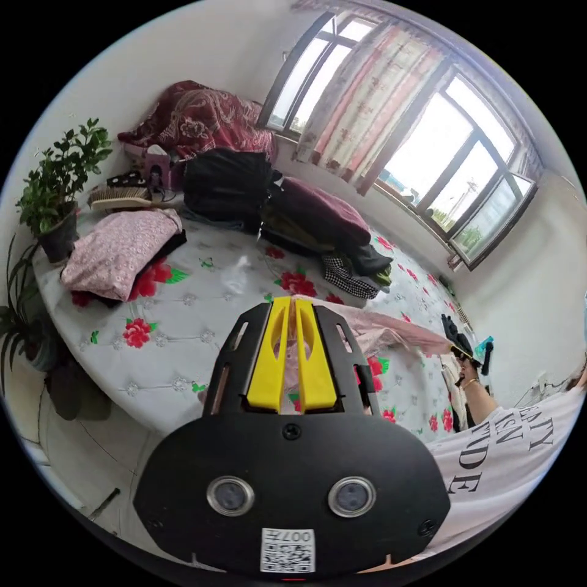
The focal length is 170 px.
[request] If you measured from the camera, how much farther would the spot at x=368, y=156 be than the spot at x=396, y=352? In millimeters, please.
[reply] 512
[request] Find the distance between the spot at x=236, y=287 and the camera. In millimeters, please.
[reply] 512
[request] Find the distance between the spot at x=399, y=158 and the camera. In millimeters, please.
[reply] 1247
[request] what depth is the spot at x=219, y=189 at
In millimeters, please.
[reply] 547
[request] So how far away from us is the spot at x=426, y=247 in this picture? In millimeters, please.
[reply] 1573
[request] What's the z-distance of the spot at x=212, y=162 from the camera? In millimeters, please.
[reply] 470
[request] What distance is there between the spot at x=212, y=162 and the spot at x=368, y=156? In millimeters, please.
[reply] 1382
